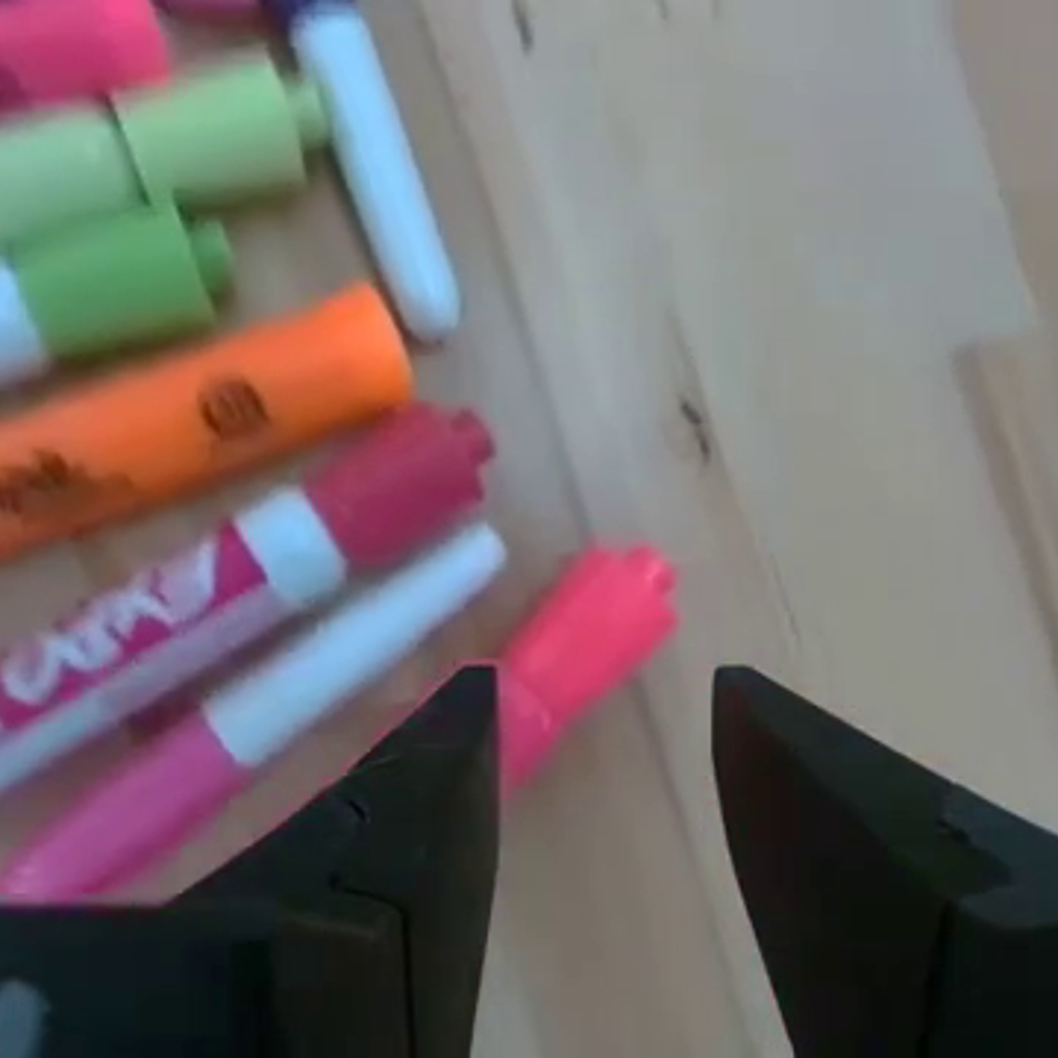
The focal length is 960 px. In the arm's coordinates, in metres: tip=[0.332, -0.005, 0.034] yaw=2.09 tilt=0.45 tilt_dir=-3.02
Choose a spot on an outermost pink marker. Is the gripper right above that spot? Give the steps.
Outermost pink marker: pixel (586, 630)
Going straight down, the gripper lands at: (541, 667)
Error right in the picture ≈ 0.007 m
Error up in the picture ≈ 0.006 m
Picture right, in the arm's axes = (cos(yaw), sin(yaw)) = (cos(2.09), sin(2.09)) = (-0.496, 0.868)
Picture up, in the arm's axes = (-sin(yaw), cos(yaw)) = (-0.868, -0.496)
Move = error right × picture right + error up × picture up = 0.007 × (-0.496, 0.868) + 0.006 × (-0.868, -0.496) = (-0.009, 0.003) m
Goal = tip + move = (0.332, -0.005) + (-0.009, 0.003) = (0.323, -0.002) m
Length of the move = √((-0.009)² + 0.003²) = 0.009 m
Lined up (within 0.02 m)? 0.009 < 0.02, so yes
